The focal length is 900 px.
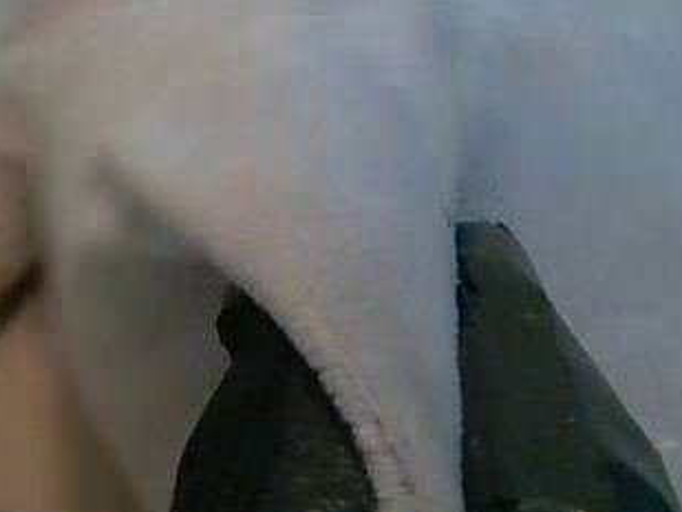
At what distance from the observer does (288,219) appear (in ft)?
0.220

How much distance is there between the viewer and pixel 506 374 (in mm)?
67

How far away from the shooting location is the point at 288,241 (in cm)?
6.6

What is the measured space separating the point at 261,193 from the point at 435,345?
1.7cm

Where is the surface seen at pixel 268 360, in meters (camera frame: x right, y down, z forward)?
(-0.005, 0.008, 0.066)

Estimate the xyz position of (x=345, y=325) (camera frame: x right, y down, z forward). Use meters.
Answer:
(0.000, 0.005, 0.064)

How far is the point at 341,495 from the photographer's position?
0.196 ft

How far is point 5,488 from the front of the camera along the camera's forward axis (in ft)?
0.953

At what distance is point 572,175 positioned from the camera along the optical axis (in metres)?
0.115

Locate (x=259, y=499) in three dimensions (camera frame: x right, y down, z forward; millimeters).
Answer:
(-5, 16, 60)

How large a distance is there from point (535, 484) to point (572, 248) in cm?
5.2

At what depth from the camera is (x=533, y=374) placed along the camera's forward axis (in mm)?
67

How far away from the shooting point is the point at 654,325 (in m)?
0.103

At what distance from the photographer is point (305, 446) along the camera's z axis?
0.062m
